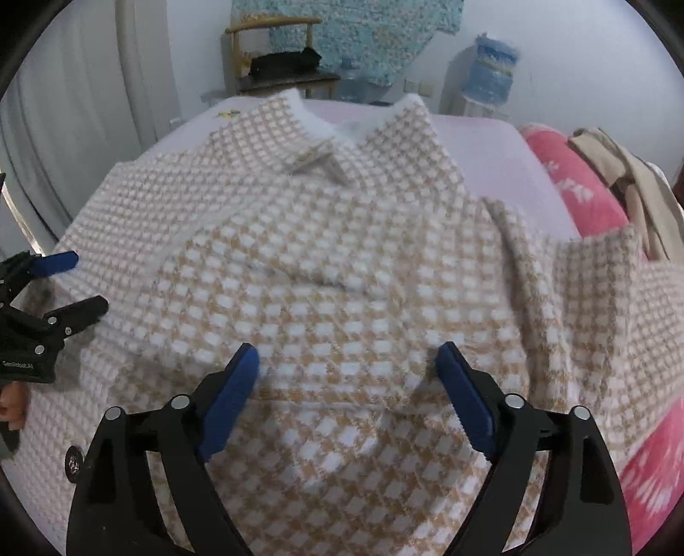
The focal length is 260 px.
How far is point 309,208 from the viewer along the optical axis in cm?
16.7

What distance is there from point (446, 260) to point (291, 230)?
0.093 meters

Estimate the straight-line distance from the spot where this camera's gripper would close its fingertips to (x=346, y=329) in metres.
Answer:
0.013

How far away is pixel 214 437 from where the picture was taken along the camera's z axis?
63 millimetres

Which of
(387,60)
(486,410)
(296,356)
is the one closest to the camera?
(486,410)

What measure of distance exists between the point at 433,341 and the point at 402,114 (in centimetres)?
19.9

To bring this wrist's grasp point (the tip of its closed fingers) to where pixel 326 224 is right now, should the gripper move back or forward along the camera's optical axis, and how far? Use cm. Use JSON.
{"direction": "forward", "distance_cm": 3.2}

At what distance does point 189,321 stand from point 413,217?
14.5 centimetres

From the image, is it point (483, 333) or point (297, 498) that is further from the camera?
point (483, 333)

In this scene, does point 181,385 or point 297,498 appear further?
point 181,385

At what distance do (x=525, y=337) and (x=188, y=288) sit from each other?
0.190 m

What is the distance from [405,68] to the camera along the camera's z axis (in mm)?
1113

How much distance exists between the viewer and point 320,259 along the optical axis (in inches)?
5.69

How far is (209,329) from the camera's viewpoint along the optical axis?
0.115 metres

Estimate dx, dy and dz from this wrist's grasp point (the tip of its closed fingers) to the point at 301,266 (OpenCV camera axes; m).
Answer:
(-0.027, -0.044, 0.011)

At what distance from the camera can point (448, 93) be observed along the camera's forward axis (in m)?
1.189

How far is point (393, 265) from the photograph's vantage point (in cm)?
14.2

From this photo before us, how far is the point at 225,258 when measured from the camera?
137 millimetres

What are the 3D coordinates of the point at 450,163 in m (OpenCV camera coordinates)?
(0.081, -0.095, 0.186)

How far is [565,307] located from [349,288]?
0.136 metres

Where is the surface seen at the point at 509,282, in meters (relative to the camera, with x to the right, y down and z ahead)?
(0.097, 0.001, 0.138)

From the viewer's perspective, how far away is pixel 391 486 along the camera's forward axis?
85 mm

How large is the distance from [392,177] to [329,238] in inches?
3.26

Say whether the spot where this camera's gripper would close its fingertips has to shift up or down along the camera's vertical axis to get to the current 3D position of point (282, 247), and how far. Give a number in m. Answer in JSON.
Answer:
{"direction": "up", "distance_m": 0.055}

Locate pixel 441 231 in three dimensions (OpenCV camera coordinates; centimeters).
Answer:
(5.8, -3.1, 15.7)

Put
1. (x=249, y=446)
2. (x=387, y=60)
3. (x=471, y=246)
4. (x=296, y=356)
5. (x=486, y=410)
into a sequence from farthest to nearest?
(x=387, y=60)
(x=471, y=246)
(x=296, y=356)
(x=249, y=446)
(x=486, y=410)

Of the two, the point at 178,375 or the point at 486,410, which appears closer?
the point at 486,410
